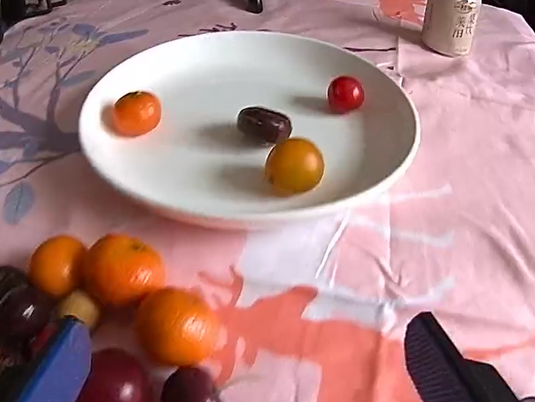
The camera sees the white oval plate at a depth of 315 millimeters.
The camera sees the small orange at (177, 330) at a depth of 193 millimeters.
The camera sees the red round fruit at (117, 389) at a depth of 174 millimeters.
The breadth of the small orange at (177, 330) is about 39 millimeters.
